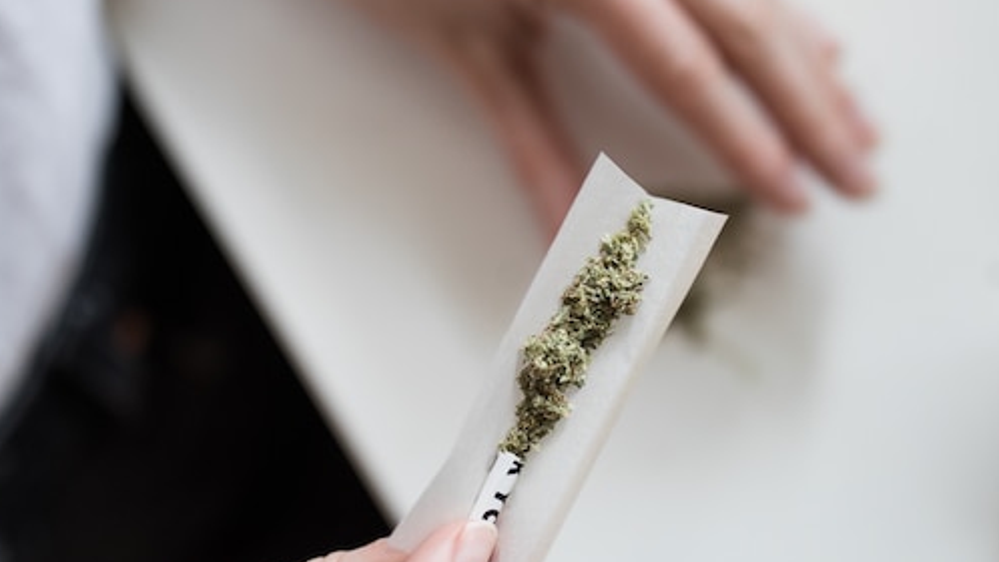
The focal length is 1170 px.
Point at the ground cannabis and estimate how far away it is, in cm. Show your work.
Position in the image: (578, 332)
Edges: (508, 452), (648, 201)
Apparent size = √((648 - 508)² + (452 - 201)²) = 287 px
Physical size ≈ 6.2 cm
Depth = focal length · physical size / apparent size = 1170 · 6.2 / 287 = 25.3 cm
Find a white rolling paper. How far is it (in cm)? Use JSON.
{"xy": [588, 400], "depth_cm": 25.3}
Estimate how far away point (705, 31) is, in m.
0.369
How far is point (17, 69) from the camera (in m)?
0.334
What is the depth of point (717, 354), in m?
0.378
